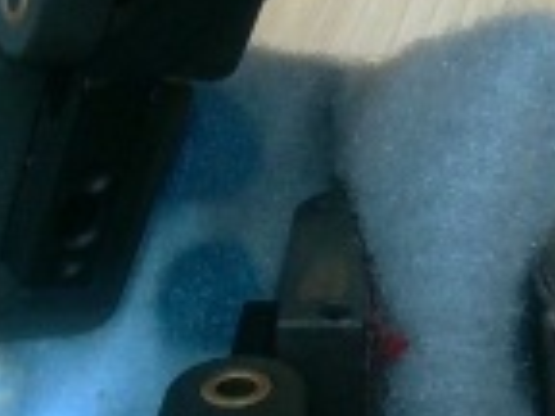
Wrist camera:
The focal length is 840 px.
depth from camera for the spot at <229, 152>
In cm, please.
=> The camera is 10.2 cm from the spot at <229, 152>.
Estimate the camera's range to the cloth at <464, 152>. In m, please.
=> 0.088 m.
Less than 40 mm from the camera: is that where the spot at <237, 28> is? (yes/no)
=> no
